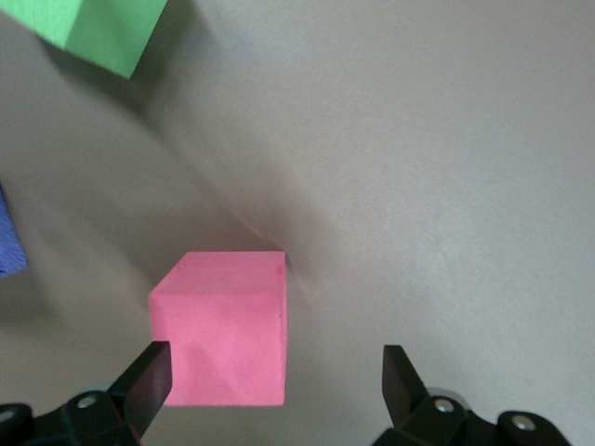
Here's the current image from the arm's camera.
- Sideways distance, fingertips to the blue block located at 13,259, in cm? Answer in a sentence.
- Laterally, the blue block located at 13,259 lies away from the gripper tips by 15.5 cm left.
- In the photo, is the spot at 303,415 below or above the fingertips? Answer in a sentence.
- The spot at 303,415 appears below the fingertips in the photo.
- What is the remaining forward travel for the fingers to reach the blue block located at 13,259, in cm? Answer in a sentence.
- Depth-wise, along the approach, the blue block located at 13,259 lies in front of the fingers by 4.5 cm.
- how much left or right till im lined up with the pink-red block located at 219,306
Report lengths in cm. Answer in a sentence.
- The arm's lateral step to align the jaws with the pink-red block located at 219,306 is 2.4 cm left.
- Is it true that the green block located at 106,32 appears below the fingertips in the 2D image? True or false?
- False.
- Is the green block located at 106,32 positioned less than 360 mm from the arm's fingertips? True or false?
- True
